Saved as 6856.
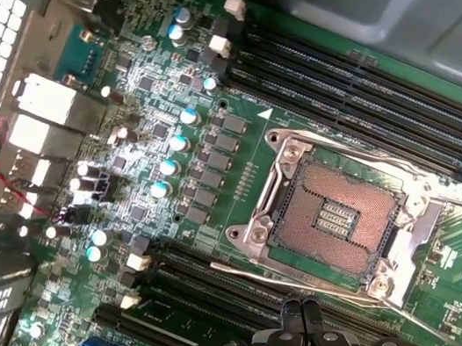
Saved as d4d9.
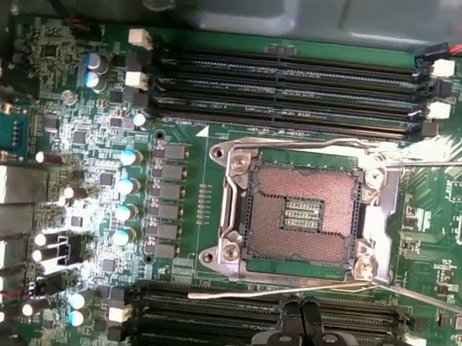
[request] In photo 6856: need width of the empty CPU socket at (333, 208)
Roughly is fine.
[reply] 58 mm.
